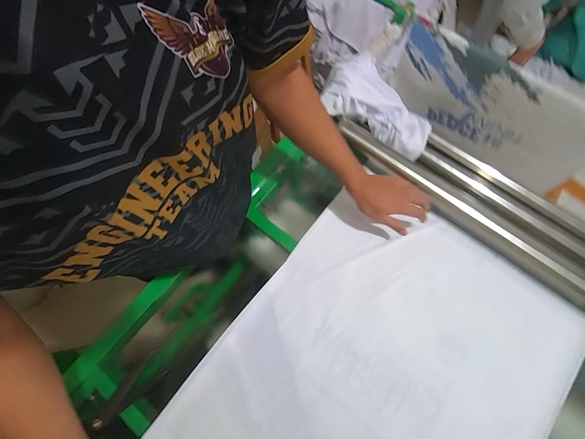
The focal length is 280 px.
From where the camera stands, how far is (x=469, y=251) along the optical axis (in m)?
0.63

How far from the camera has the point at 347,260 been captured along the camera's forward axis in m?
0.64

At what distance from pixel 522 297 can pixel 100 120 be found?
2.519 feet

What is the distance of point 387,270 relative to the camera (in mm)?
629

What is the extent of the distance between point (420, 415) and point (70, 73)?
0.71 metres

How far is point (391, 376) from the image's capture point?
0.56 meters

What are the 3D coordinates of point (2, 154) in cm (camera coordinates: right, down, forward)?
(-17.3, -3.9, 16.5)

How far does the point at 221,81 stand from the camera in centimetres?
24.9

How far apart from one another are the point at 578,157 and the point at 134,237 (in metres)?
1.10

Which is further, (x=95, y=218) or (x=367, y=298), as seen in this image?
(x=367, y=298)

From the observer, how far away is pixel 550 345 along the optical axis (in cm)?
54.6

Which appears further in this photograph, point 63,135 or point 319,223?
point 319,223

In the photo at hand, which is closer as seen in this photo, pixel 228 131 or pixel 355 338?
pixel 228 131

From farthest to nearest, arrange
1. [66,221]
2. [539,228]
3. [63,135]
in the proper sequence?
[539,228], [66,221], [63,135]

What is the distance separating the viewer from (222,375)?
0.57 metres

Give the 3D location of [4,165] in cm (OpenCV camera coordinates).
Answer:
(-17.5, -3.3, 16.8)

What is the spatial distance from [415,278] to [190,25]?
1.984ft

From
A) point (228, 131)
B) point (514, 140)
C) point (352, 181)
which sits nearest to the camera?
point (228, 131)

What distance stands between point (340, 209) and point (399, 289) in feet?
0.72

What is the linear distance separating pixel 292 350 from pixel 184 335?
1.392 ft

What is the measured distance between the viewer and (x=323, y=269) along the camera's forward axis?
24.90 inches

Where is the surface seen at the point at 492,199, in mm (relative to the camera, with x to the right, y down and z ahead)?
(554, -56, 768)

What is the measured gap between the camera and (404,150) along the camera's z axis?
0.79m
